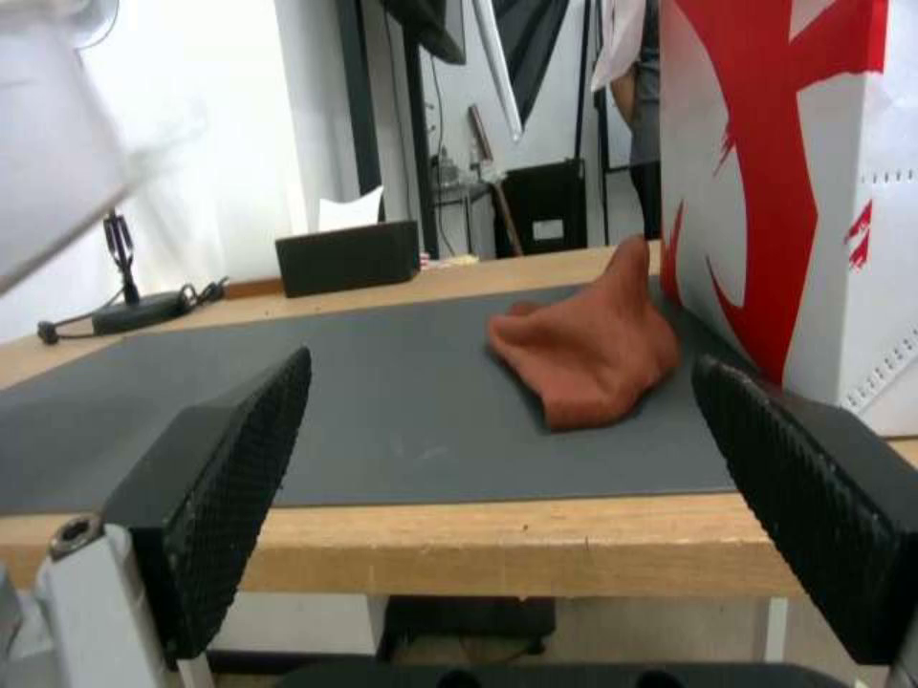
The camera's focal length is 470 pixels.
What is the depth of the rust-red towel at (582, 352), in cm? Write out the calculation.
Physical span ≈ 10.1 cm
Opposite edges: (524, 386), (658, 309)
Span in the image = √((658 - 524)² + (386 - 309)²) = 155 px
Depth = focal length · physical span / span in the image = 470 · 10.1 / 155 = 30.6 cm
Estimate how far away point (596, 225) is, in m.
2.782
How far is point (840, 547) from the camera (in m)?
0.077
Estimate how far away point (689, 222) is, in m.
0.375
